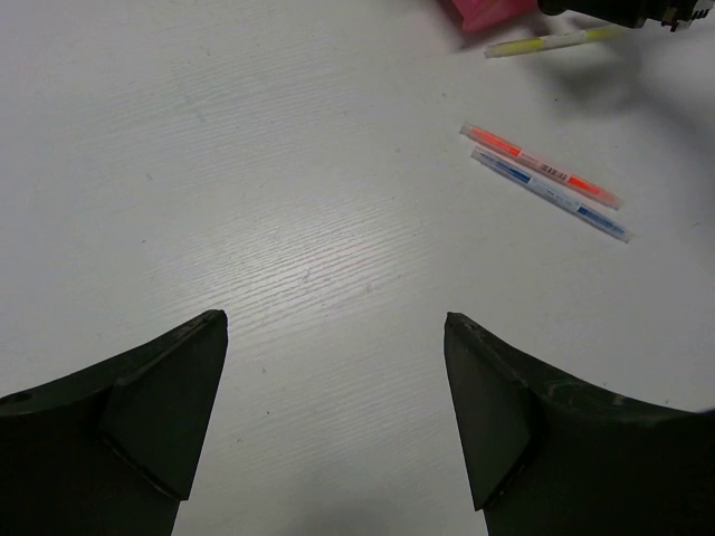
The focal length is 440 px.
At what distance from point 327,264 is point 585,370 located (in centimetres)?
22.0

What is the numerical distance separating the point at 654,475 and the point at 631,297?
369 millimetres

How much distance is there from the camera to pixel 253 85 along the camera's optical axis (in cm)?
36.7

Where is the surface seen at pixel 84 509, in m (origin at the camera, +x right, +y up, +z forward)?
(-0.045, -0.040, 0.074)

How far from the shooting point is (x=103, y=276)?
12.55 inches

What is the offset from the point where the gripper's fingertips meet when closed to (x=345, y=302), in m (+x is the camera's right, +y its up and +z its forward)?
(0.003, -0.006, 0.185)

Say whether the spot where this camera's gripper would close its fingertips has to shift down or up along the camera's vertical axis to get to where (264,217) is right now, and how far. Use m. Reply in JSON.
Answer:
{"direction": "up", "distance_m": 0.060}

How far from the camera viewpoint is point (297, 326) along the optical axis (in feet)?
1.070

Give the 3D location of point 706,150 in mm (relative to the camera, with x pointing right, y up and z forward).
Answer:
(332, 114, 403)

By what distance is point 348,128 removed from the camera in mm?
368

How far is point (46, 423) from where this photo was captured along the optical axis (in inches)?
2.45

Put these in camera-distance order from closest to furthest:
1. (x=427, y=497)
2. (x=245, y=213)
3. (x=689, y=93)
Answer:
(x=427, y=497) < (x=245, y=213) < (x=689, y=93)

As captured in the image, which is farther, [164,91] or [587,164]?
[587,164]

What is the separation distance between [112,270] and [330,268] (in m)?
0.161

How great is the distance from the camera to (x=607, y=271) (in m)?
0.364

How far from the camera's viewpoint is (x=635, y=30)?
42.7 centimetres

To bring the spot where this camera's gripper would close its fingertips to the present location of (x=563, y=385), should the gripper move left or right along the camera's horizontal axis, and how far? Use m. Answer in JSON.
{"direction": "right", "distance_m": 0.046}

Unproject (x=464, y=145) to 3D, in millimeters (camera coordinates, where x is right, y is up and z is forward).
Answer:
(99, 109, 376)

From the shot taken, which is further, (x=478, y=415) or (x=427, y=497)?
(x=427, y=497)

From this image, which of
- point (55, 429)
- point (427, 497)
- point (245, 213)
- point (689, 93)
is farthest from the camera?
point (689, 93)

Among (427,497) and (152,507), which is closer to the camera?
(152,507)

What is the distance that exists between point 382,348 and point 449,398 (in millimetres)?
62

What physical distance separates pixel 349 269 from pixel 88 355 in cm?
19.6

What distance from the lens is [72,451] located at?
6.8cm

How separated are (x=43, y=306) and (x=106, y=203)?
8.6cm

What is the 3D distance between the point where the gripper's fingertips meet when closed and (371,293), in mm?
190

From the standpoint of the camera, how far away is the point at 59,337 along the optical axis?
1.003 ft
